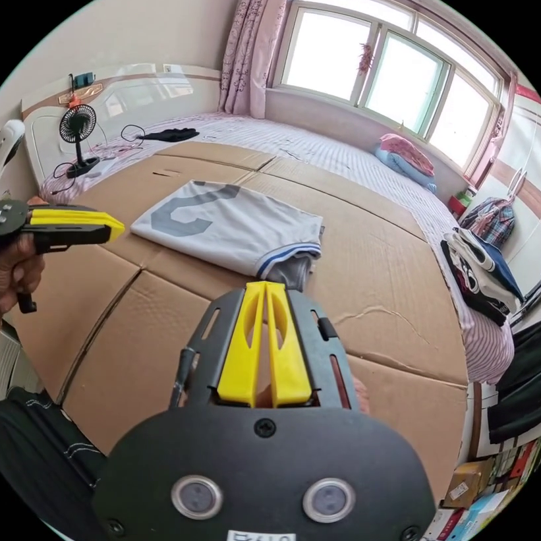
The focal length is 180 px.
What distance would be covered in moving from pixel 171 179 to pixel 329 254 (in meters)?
0.556

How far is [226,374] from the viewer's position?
0.205ft

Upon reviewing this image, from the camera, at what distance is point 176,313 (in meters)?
0.253

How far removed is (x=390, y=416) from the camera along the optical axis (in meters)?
0.196

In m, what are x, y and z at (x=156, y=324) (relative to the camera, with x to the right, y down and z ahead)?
(-0.170, 0.078, 0.237)

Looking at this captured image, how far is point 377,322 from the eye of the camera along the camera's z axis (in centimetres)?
30.7

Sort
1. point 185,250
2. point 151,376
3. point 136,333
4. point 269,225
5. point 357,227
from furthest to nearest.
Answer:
point 357,227 → point 269,225 → point 185,250 → point 136,333 → point 151,376

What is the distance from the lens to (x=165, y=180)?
1.731 feet

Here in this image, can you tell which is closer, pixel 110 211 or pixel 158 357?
pixel 158 357

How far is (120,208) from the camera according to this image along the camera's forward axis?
15.85 inches

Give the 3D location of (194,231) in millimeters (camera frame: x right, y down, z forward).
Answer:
(-152, -80, 353)

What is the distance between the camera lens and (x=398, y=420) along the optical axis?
0.191 m

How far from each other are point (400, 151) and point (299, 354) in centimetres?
236.2

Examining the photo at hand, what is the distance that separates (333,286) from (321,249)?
10.4 centimetres

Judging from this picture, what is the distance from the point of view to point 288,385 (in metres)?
0.060

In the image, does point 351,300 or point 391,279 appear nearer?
point 351,300

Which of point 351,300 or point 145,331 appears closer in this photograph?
point 145,331

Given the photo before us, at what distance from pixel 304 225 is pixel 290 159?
0.623 meters

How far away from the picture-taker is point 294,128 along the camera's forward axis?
6.183 feet

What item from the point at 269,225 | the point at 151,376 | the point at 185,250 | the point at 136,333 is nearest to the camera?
the point at 151,376

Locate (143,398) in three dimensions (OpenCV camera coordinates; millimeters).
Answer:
(-166, 164, 168)

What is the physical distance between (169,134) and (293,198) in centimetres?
113.8

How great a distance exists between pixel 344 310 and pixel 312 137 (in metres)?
2.038
